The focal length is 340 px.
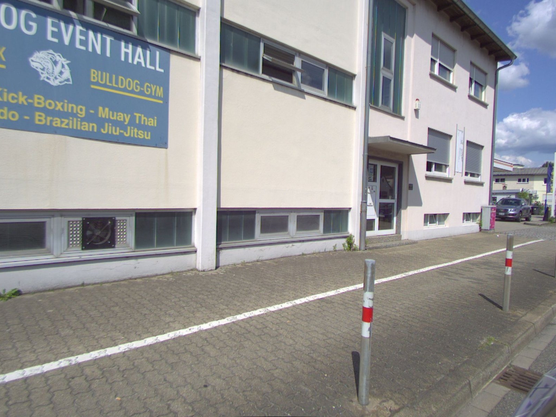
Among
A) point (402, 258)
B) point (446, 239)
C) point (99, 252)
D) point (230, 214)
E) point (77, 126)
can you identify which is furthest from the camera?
point (446, 239)

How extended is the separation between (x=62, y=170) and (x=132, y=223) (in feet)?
3.81

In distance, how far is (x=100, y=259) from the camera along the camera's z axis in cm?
484

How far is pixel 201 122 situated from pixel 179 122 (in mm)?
354

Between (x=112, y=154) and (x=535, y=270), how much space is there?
7.96 metres

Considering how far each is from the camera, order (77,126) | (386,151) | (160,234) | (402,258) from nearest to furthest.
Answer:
1. (77,126)
2. (160,234)
3. (402,258)
4. (386,151)

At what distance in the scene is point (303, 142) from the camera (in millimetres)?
7433

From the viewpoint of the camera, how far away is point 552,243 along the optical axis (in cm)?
1138

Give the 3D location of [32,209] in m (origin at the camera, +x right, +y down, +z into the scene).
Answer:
(-3.11, 0.01, 4.36)

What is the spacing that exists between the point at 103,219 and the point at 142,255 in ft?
2.52

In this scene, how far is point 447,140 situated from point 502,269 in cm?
657

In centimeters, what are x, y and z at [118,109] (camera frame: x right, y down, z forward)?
(-227, -135, 489)

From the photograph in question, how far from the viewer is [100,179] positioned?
482cm

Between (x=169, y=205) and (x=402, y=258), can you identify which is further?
(x=402, y=258)

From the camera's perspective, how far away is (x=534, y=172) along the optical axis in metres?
70.7

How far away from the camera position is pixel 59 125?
14.7 ft

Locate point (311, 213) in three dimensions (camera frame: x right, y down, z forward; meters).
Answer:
(0.76, 0.12, 7.75)

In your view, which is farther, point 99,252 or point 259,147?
point 259,147

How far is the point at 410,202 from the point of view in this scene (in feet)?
34.7

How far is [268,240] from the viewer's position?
6.77 metres

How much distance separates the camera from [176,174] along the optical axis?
5559mm

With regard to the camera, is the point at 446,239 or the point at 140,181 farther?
the point at 446,239

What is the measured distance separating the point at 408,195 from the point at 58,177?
914 cm
